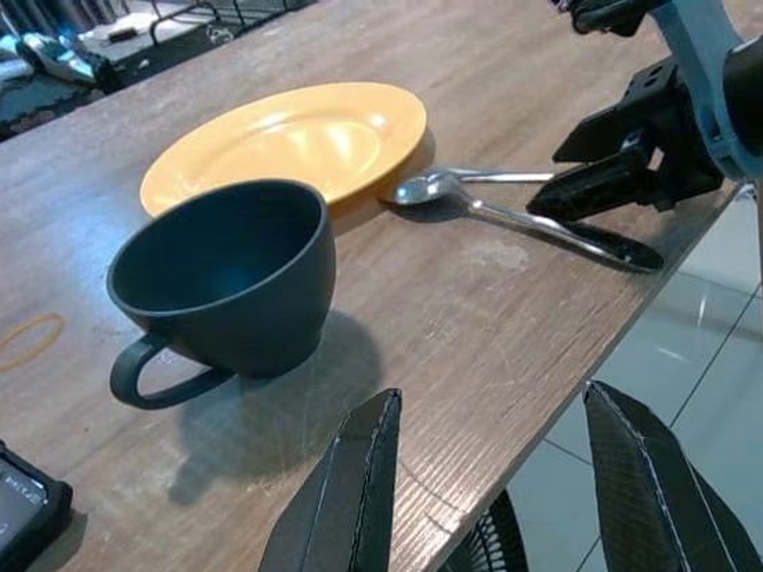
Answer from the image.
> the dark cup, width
8.3 centimetres
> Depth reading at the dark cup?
27.5 centimetres
